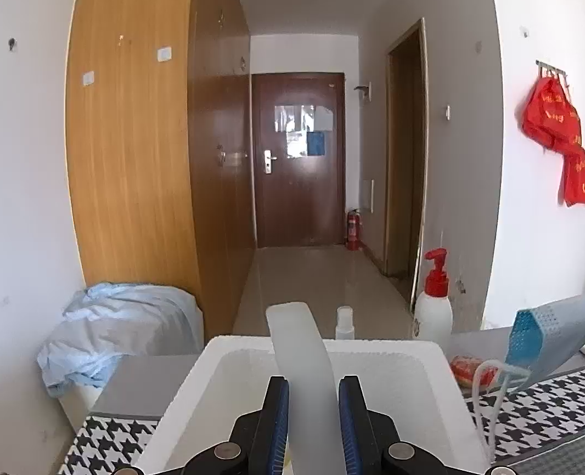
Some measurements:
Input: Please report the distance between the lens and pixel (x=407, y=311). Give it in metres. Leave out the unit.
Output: 2.23
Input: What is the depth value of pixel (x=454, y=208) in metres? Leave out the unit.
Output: 1.66
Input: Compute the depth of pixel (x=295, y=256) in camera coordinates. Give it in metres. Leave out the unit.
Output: 3.59
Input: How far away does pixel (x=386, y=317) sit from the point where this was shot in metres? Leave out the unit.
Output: 2.16
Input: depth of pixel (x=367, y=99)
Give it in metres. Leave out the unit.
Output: 3.23
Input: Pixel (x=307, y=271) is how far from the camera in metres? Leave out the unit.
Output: 3.10
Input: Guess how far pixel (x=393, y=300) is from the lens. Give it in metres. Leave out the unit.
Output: 2.42
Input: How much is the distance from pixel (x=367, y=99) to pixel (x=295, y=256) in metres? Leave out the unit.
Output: 1.84
